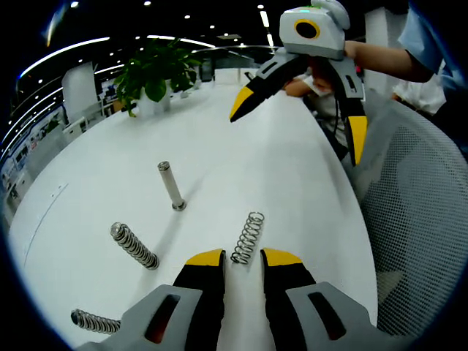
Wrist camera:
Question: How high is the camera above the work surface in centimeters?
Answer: Approx. 13.3 centimeters.

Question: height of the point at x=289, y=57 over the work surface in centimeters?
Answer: Approx. 15.7 centimeters.

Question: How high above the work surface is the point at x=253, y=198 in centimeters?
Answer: Approx. 0.0 centimeters.

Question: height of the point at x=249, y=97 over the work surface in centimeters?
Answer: Approx. 9.8 centimeters.

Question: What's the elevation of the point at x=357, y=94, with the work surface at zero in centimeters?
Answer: Approx. 12.9 centimeters.

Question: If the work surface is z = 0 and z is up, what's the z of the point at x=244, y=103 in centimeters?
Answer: Approx. 9.1 centimeters.

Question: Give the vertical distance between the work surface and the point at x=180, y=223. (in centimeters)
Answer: Approx. 0.0 centimeters.

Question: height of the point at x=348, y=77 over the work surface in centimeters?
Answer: Approx. 14.5 centimeters.

